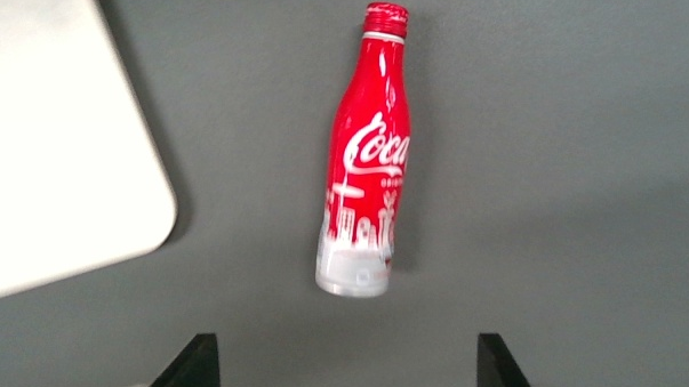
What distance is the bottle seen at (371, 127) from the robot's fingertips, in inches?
~5.7in
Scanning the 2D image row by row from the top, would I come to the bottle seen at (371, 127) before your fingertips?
yes
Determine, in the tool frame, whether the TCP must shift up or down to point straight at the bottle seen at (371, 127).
up
